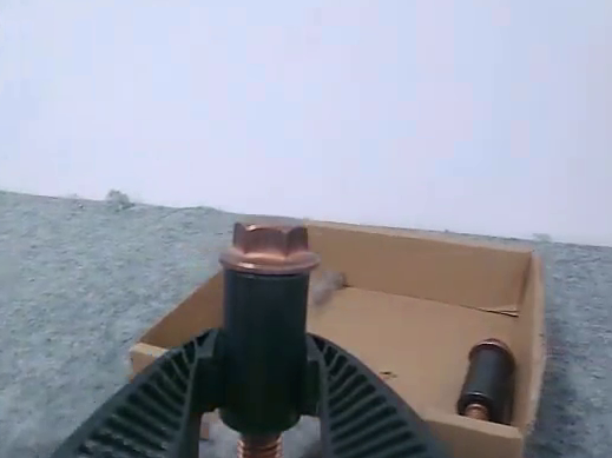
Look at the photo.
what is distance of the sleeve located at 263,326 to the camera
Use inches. Looks like 4.2 inches.
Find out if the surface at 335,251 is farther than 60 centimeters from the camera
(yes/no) no
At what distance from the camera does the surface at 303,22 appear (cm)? Roughly 42.5 centimeters from the viewpoint.
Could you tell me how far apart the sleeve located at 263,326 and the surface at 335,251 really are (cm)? About 23.5 centimeters, straight-line.
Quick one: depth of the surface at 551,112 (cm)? That's 38.4 centimeters.
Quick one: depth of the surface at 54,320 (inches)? That's 13.0 inches.
